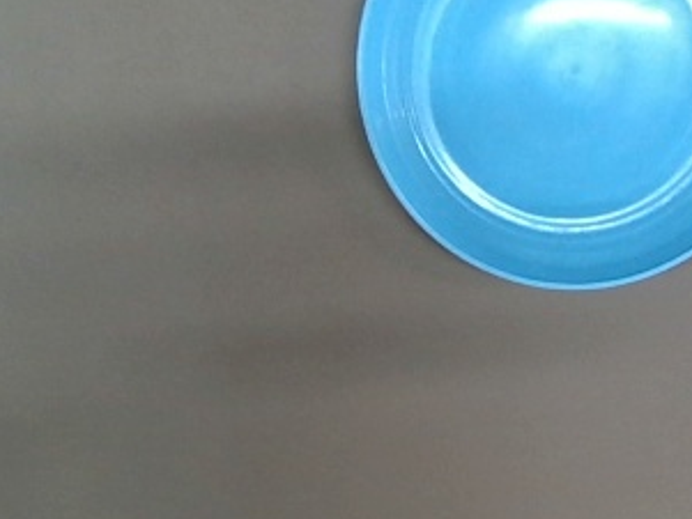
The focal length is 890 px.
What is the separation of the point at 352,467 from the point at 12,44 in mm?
268

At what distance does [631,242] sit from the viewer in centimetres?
41.1

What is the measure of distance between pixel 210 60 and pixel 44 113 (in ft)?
0.286

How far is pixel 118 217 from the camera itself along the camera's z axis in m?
0.467

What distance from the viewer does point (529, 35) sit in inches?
15.94

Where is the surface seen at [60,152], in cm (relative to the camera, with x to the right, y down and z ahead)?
(-13.7, -5.1, 46.4)

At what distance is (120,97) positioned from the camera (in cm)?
45.2

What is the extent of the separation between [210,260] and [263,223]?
34 millimetres

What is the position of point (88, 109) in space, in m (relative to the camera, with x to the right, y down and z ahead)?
(-0.122, -0.072, 0.457)

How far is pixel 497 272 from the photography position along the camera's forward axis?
1.378 feet

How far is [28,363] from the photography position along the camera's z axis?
0.496 meters

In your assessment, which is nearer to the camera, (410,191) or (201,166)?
(410,191)

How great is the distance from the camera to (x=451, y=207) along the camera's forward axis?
0.422 m

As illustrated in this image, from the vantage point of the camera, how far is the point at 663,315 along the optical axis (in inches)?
16.92

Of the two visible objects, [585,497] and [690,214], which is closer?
[690,214]

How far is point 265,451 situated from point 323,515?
48mm

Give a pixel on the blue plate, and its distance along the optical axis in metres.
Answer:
(580, 56), 0.404 metres
